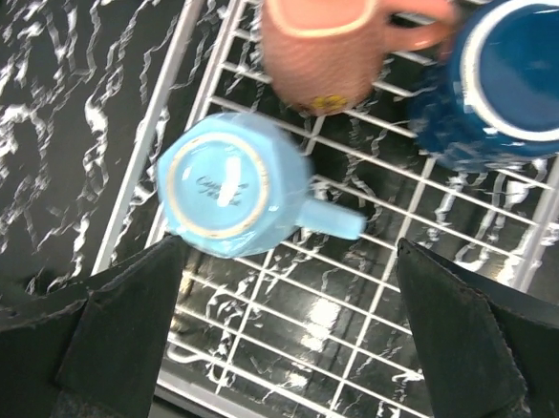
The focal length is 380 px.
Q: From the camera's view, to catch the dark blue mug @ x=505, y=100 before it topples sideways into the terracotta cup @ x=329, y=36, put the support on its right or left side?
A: left
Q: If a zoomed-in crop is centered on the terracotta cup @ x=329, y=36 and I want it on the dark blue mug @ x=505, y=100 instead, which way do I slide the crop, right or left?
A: right
